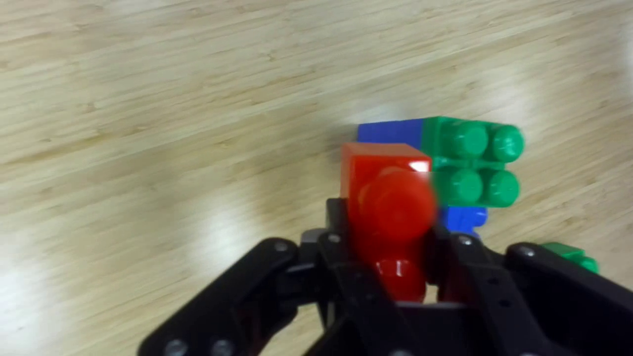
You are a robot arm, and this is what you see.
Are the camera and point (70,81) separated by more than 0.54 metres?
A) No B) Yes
A)
